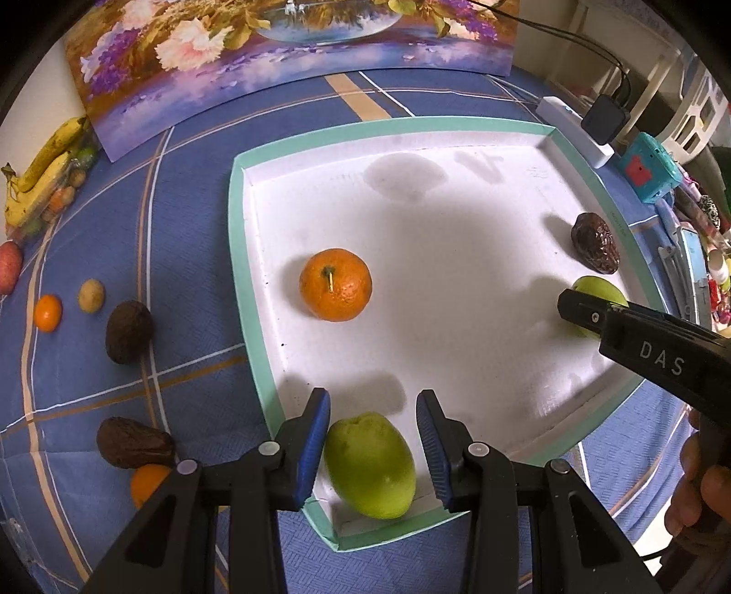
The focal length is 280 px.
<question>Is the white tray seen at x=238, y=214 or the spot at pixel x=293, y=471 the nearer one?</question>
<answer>the spot at pixel x=293, y=471</answer>
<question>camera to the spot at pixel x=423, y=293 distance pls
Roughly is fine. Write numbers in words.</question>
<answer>fifteen centimetres</answer>
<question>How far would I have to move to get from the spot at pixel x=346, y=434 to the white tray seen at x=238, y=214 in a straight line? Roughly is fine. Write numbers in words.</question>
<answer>thirteen centimetres</answer>
